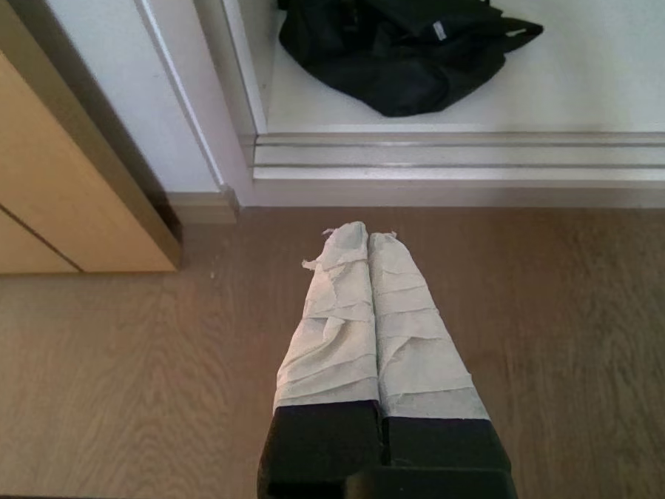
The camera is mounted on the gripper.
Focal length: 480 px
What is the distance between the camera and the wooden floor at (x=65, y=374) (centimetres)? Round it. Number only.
69

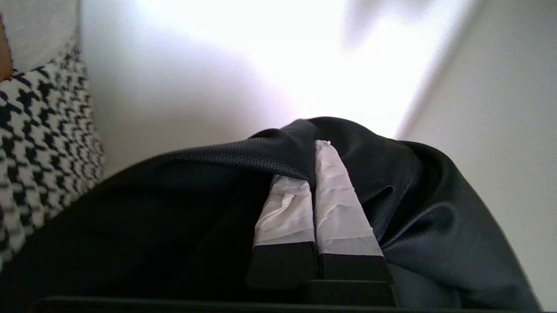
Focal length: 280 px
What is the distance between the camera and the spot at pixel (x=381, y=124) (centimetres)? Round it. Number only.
57

